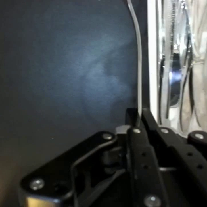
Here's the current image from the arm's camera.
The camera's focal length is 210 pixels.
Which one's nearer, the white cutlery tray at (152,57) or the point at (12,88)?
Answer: the white cutlery tray at (152,57)
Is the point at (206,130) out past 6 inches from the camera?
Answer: yes
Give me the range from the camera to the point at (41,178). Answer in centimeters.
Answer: 8.8 centimeters
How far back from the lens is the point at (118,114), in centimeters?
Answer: 35.5 centimeters
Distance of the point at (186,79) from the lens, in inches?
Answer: 12.6 inches
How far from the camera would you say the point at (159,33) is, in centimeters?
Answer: 31.3 centimeters
